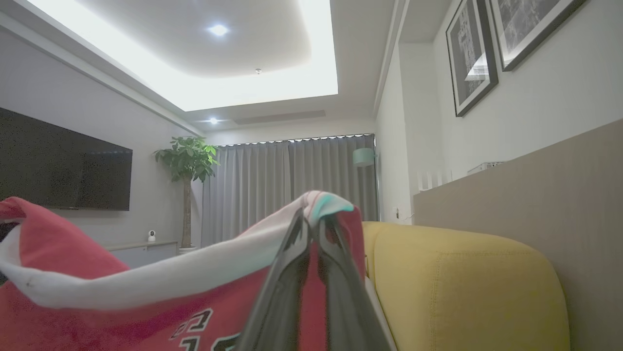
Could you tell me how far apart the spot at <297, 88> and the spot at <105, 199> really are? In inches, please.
100.3 inches
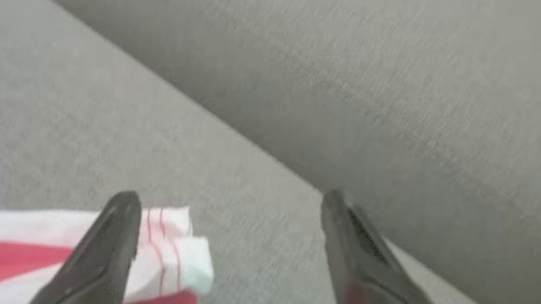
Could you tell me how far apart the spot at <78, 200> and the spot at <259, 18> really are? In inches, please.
8.9 inches
